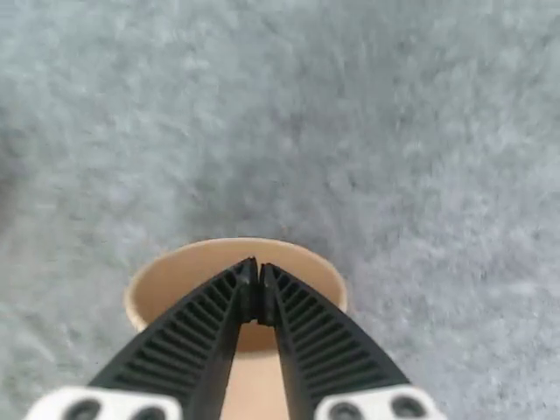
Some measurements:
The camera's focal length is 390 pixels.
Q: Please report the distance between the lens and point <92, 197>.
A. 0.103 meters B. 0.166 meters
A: B
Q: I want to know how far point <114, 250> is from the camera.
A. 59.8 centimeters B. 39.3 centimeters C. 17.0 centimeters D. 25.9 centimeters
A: C
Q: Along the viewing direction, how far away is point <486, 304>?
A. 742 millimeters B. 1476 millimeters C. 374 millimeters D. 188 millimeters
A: D
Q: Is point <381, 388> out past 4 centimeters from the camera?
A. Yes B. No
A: A
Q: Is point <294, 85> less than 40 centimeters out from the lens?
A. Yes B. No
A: A
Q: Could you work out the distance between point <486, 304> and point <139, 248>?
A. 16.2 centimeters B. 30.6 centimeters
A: A
